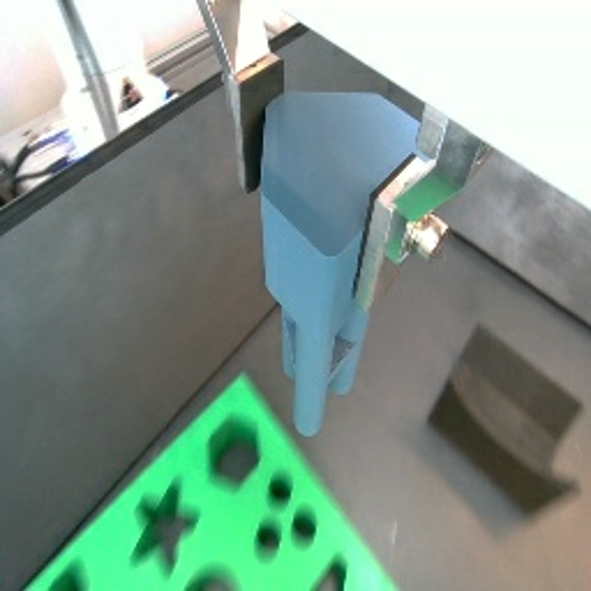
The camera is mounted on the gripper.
<question>For the point at [552, 317] and the point at [481, 529], which is farther from the camera?</question>
<answer>the point at [552, 317]</answer>
<question>Is the camera closer to the point at [264, 435] than to the point at [40, 91]? Reply YES or NO.</question>
<answer>YES</answer>
<question>please estimate depth for the point at [21, 243]</question>
<answer>32.3 centimeters</answer>
<question>In terms of distance to the camera, which is greater: the point at [455, 349] or the point at [49, 49]?</question>
<answer>the point at [49, 49]</answer>
